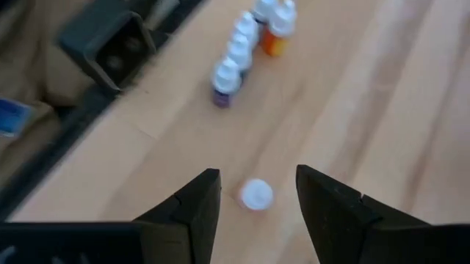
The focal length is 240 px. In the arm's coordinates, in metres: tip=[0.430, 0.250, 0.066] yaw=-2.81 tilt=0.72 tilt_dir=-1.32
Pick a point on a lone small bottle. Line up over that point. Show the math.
Lone small bottle: at (256, 194)
Spot straight below the gripper: (250, 183)
Gap right in the picture ≈ 0.003 m
Gap up in the picture ≈ -0.005 m
Picture right, in the arm's axes = (cos(yaw), sin(yaw)) = (cos(-2.81), sin(-2.81)) = (-0.946, -0.326)
Picture up, in the arm's axes = (-sin(yaw), cos(yaw)) = (0.326, -0.946)
Move = gap right × picture right + gap up × picture up = 0.003 × (-0.946, -0.326) + (-0.005) × (0.326, -0.946) = (-0.004, 0.004) m
Goal = tip + move = (0.430, 0.250) + (-0.004, 0.004) = (0.426, 0.254) m
Length of the move = √((-0.004)² + 0.004²) = 0.006 m
Already lined up (within 0.02 m)? 0.006 < 0.02, so yes
